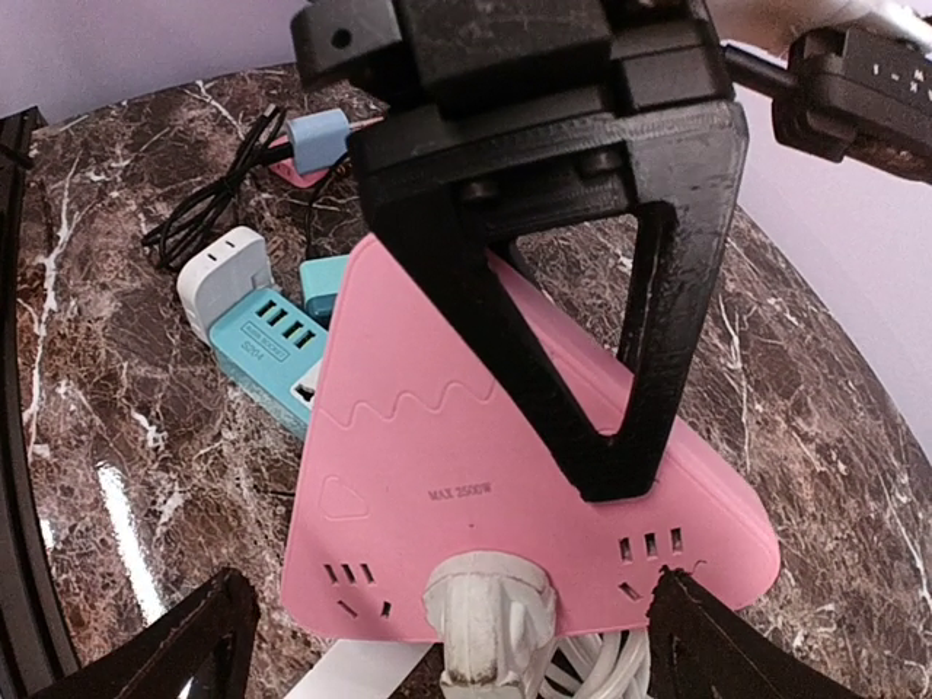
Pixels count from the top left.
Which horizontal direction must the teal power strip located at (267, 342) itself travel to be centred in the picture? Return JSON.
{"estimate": "right"}
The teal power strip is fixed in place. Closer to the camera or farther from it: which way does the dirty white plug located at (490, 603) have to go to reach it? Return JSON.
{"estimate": "farther"}
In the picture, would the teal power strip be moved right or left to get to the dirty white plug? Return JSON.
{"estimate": "right"}
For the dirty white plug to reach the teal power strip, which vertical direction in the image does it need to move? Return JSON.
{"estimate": "up"}
